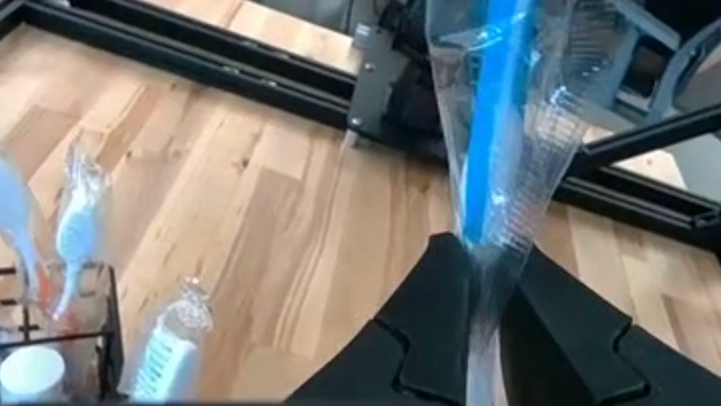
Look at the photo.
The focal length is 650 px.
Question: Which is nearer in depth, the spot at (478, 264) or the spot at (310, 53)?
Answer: spot at (478, 264)

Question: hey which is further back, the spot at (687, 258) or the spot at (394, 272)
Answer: spot at (687, 258)

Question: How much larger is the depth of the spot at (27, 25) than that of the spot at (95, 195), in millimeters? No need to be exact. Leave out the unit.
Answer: 359

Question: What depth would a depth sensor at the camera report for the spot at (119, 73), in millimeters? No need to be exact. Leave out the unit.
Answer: 591

